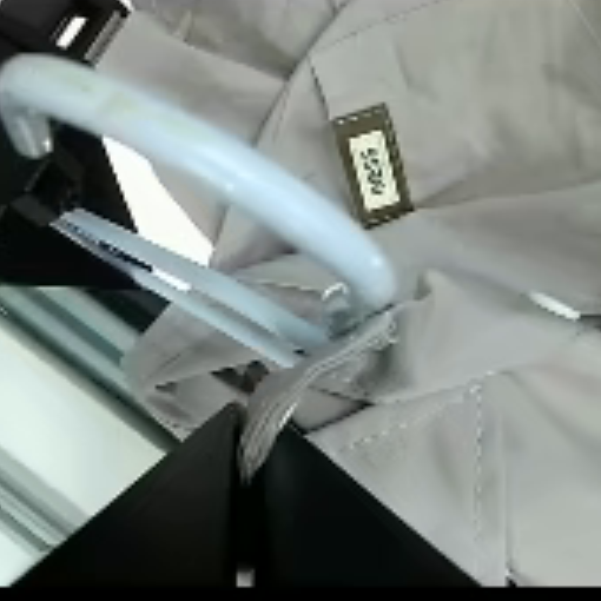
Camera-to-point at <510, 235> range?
about 0.377 meters
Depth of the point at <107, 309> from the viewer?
about 0.442 meters
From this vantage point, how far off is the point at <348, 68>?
about 0.372 meters
